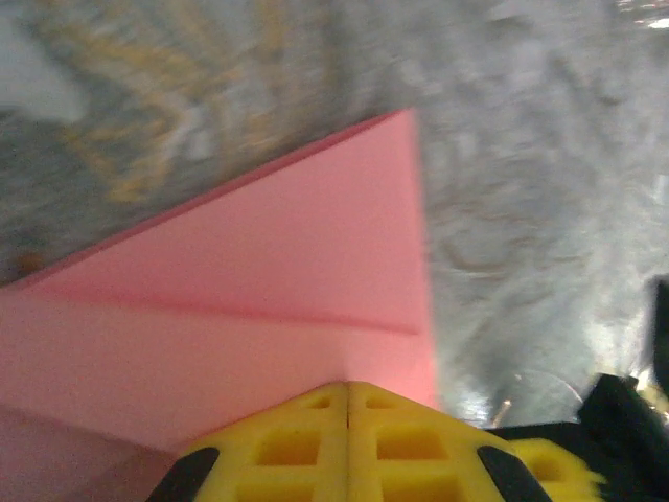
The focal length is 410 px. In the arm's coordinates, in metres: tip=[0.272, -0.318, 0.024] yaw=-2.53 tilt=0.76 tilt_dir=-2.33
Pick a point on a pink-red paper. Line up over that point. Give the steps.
Pink-red paper: pixel (279, 287)
Spot straight below the gripper: (320, 388)
Offset right in the picture ≈ -0.015 m
Offset up in the picture ≈ 0.033 m
Picture right, in the arm's axes = (cos(yaw), sin(yaw)) = (cos(-2.53), sin(-2.53)) = (-0.819, -0.574)
Picture up, in the arm's axes = (-sin(yaw), cos(yaw)) = (0.574, -0.819)
Move = offset right × picture right + offset up × picture up = -0.015 × (-0.819, -0.574) + 0.033 × (0.574, -0.819) = (0.031, -0.018) m
Goal = tip + move = (0.272, -0.318) + (0.031, -0.018) = (0.303, -0.336) m
Length of the move = √(0.031² + (-0.018)²) = 0.036 m
Lined up to begin with (within 0.02 m)? 0.036 ≥ 0.02, so no
